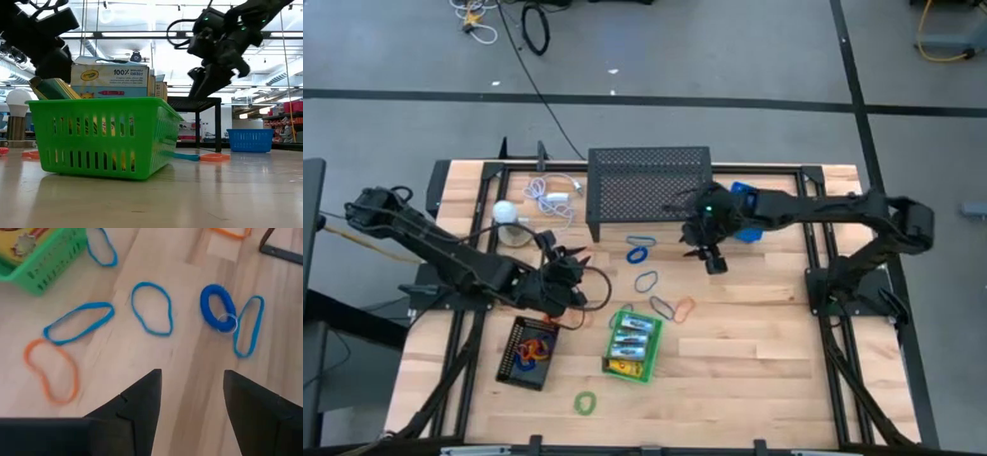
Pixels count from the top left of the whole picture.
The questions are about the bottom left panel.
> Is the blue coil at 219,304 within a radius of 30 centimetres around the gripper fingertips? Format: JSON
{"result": true}
